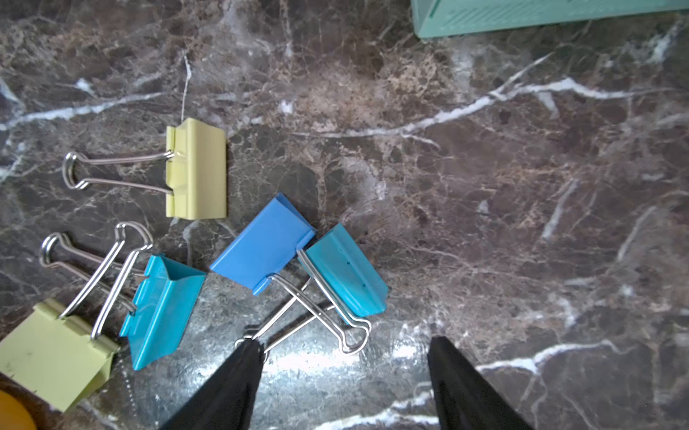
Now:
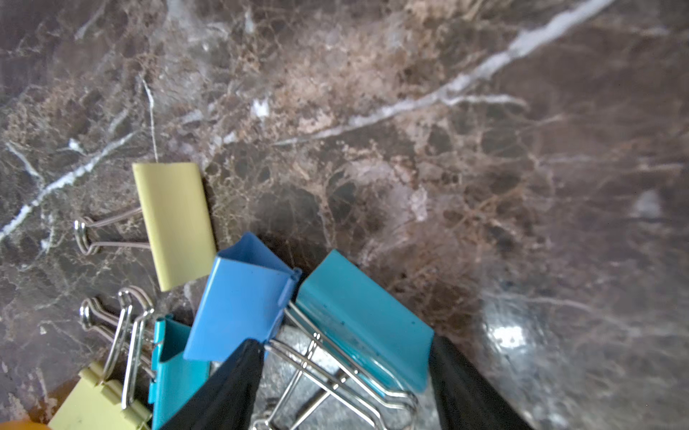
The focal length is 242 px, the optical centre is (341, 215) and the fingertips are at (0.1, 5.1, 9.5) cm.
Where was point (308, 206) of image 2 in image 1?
[309, 180]
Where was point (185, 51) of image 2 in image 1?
[231, 49]
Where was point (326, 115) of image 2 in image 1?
[332, 124]
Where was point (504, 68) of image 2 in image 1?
[431, 126]
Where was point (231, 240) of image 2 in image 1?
[241, 195]
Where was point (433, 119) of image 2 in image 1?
[394, 143]
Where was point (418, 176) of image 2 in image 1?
[383, 173]
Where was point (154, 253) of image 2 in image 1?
[190, 190]
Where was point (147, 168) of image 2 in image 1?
[197, 124]
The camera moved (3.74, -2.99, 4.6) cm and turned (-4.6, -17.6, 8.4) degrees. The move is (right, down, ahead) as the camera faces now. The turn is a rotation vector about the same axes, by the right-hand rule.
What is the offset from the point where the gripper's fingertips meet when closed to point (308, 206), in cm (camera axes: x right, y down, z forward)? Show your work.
In image 1: (309, 180)
Lens distortion: small
With the camera's turn undone = (309, 180) rotated by (4.6, 17.6, -8.4) degrees = (377, 159)
Disparity in x = 377 - 308 = 69 px
Pixels from centre = 377 - 341 = 36 px
Depth = (focal length * move right - pixels from centre * move ahead) / disparity = (242 * 3.74 - 36 * 4.6) / 69 = (905.08 - 165.6) / 69 = 739.48 / 69 = 10.7 cm
Right of the camera = (x - centre x) * depth / focal length = (308 - 341) * 10.7 / 242 = -1.5 cm
Down from the camera = (y - centre y) * depth / focal length = (206 - 215) * 10.7 / 242 = -0.4 cm
From the fingertips = (right, down, depth) - fingertips = (-1.5, -0.4, 10.7) - (0.1, 5.1, 9.5) = (-1.6, -5.5, 1.2) cm
Between the fingers? no
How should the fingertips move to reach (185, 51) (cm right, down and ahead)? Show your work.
In image 1: (231, 49)
Lens distortion: small
With the camera's turn undone = (231, 49) rotated by (4.6, 17.6, -8.4) degrees = (286, 50)
Disparity in x = 286 - 185 = 101 px
Pixels from centre = 286 - 341 = -55 px
Depth = (focal length * move right - pixels from centre * move ahead) / disparity = (242 * 3.74 - (-55) * 4.6) / 101 = (905.08 - (-253)) / 101 = 1158.08 / 101 = 11.5 cm
Right of the camera ~ -7.5 cm
Down from the camera ~ -7.3 cm
From the fingertips = (right, down, depth) - fingertips = (-7.5, -7.3, 11.5) - (0.1, 5.1, 9.5) = (-7.6, -12.4, 2.0) cm
Between the fingers? no
